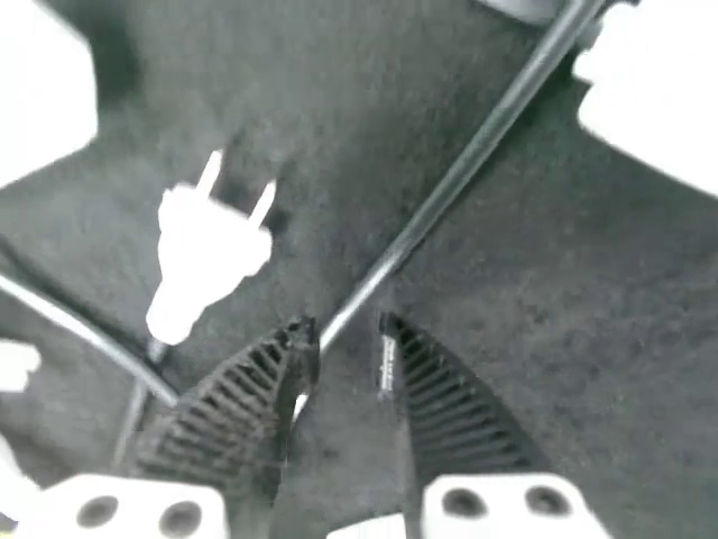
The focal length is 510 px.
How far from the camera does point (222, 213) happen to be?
0.126m

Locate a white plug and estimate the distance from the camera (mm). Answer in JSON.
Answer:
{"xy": [208, 252], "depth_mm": 130}

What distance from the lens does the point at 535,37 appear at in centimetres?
10.4

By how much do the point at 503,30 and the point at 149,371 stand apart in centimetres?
13.0

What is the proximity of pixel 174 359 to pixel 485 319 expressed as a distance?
90 mm

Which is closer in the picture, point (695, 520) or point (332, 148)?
point (332, 148)

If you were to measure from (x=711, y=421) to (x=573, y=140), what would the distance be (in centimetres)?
9.7

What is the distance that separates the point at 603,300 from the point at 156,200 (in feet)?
0.379

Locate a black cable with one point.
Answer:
(450, 185)

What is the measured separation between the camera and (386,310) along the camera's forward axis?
137 mm

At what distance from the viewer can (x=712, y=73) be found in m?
0.100

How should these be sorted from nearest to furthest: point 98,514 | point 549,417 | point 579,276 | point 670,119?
1. point 98,514
2. point 670,119
3. point 579,276
4. point 549,417

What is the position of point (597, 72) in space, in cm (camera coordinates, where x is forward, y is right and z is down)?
(10.4, 5.0, -3.8)

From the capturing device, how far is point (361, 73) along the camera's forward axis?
11.0 cm

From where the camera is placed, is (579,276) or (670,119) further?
(579,276)

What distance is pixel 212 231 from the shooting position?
0.127 metres

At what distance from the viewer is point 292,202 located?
0.410 feet

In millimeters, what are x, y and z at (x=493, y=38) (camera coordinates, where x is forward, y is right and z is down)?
(105, 29, -46)

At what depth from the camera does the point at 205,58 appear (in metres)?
0.111
